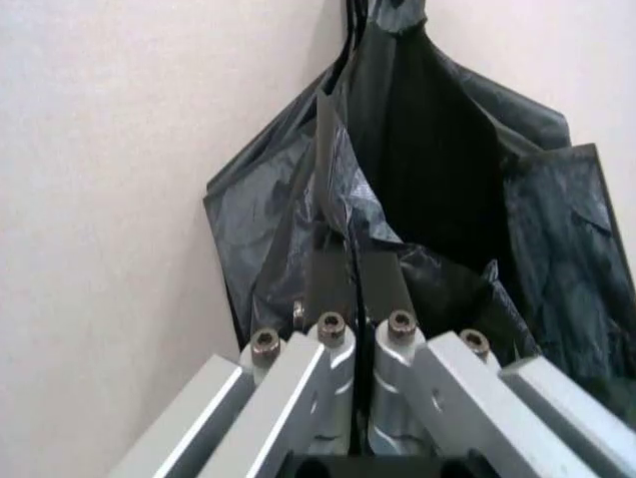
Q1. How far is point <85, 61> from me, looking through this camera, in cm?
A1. Approximately 18.5 centimetres

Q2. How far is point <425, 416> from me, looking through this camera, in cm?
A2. Approximately 8.1 centimetres

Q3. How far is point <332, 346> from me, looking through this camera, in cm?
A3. Approximately 8.8 centimetres

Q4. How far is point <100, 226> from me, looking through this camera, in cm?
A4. Approximately 21.3 centimetres

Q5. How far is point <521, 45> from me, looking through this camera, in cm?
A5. Approximately 32.6 centimetres

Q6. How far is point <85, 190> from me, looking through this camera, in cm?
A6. Approximately 20.3 centimetres

